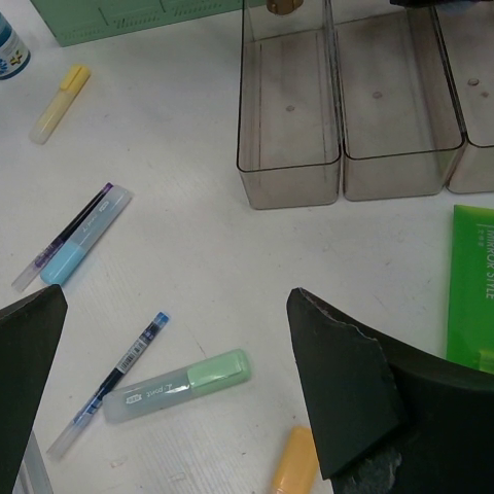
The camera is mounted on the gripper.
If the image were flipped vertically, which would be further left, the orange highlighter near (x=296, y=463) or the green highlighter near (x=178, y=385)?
the green highlighter

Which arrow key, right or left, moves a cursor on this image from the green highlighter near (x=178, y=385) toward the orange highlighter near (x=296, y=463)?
right

